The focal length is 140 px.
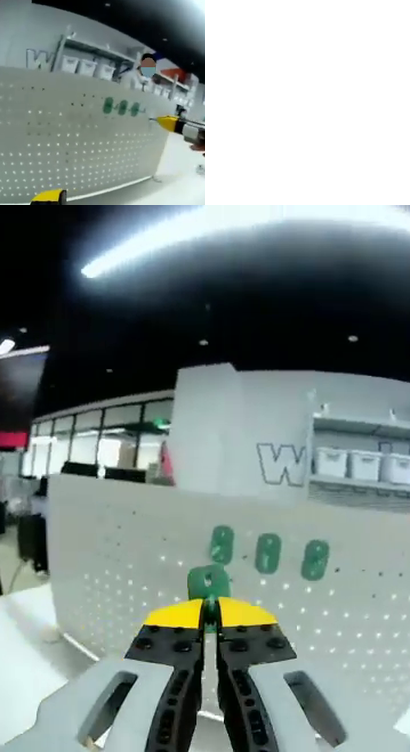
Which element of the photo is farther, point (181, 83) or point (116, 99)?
point (181, 83)

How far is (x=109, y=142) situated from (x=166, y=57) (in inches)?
167.73

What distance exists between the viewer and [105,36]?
2.96 metres

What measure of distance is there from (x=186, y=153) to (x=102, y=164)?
90.3cm

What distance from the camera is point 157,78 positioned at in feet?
11.92

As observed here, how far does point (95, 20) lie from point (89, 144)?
310.1 centimetres

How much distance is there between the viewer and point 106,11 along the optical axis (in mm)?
2484

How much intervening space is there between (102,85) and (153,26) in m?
2.95

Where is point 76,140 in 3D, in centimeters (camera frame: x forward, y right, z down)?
(35.6, -7.1, 9.7)

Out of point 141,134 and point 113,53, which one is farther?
point 113,53

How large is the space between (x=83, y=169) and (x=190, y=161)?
2.759ft

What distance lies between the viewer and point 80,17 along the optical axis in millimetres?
2610

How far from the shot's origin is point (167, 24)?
7.738 ft

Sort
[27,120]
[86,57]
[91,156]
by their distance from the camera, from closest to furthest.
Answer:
[27,120] < [91,156] < [86,57]

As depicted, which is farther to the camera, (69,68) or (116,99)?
(69,68)

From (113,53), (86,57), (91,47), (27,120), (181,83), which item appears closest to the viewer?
(27,120)

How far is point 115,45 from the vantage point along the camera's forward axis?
3.12 meters

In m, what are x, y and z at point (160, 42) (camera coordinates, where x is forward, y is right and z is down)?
(3.134, 1.380, -1.623)

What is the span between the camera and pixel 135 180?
512 mm

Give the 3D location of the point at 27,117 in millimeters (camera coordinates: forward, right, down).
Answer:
(284, -176, 26)

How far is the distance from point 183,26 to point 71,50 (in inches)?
89.36

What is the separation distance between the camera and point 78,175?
1.224 ft

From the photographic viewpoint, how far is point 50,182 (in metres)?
0.33
